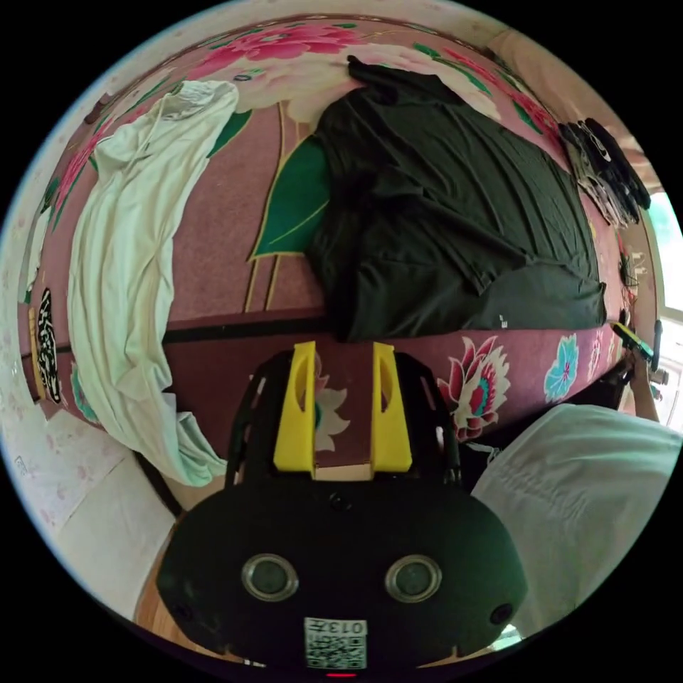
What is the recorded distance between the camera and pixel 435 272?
168 mm

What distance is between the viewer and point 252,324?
172 mm

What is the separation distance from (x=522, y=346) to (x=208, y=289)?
37.9 cm

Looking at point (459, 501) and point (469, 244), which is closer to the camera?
point (459, 501)

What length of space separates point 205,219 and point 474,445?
42.5 centimetres

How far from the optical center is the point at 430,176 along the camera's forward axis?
0.158 meters

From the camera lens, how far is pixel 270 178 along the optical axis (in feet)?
0.492

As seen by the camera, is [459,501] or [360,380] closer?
[459,501]

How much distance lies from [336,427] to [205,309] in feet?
0.585

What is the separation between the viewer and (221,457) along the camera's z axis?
20.0cm

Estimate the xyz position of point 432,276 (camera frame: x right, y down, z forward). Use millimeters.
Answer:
(82, -66, 168)

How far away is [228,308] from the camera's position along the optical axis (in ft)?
0.549

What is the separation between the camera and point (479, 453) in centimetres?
21.2

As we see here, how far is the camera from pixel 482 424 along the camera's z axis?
0.222 meters

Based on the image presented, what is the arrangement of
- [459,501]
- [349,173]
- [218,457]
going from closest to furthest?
1. [459,501]
2. [349,173]
3. [218,457]

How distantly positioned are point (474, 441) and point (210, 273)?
1.248 feet

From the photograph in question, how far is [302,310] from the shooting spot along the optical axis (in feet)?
0.569

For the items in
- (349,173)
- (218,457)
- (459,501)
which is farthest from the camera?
(218,457)

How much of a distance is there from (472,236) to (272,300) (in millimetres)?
209

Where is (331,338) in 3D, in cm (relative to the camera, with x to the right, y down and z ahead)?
(-1.1, -0.9, 18.0)

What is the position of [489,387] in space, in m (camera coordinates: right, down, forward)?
(0.184, 0.049, 0.210)

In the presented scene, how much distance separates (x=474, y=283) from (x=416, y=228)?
8.2 centimetres

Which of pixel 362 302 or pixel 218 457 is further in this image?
pixel 218 457
